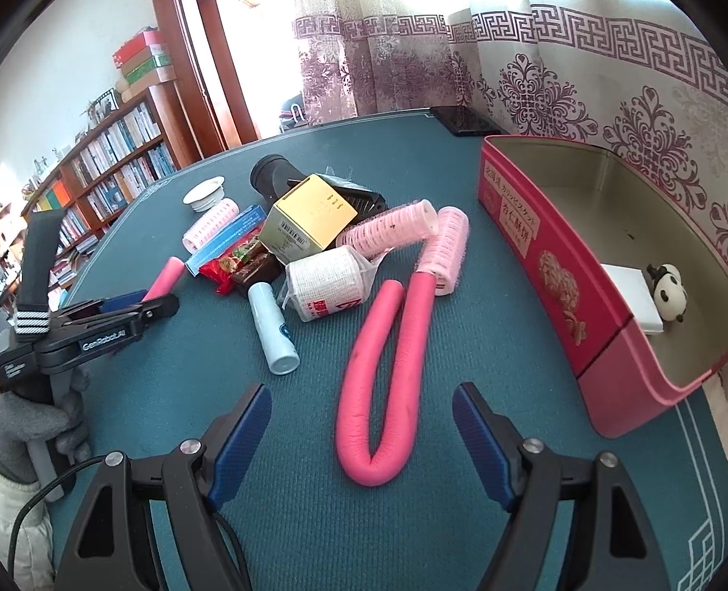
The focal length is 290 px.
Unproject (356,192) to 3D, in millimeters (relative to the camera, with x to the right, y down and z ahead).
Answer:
(-6, -81, 218)

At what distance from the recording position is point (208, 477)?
0.058 meters

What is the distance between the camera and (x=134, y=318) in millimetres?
157

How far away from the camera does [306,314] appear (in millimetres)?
172

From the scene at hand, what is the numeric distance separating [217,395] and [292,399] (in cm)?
5.4

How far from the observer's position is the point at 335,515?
0.108 metres

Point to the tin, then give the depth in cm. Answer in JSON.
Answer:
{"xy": [548, 280], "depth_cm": 15.5}

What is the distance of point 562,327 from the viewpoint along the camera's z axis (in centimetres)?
14.3

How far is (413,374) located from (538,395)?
7.2 centimetres

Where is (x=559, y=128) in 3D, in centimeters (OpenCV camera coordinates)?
(22.7, -19.9, 24.1)

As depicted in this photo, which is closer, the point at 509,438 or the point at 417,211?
the point at 509,438

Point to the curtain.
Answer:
(605,81)

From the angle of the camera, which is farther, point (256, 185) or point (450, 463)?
point (256, 185)

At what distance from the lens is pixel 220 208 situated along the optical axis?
28.6 centimetres

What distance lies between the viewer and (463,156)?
32.6cm

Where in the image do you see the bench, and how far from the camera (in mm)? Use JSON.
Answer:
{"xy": [320, 508], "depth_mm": 111}

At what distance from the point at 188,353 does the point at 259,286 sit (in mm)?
78

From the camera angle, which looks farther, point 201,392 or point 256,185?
point 256,185

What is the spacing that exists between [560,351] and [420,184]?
0.707 ft

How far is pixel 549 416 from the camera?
120mm
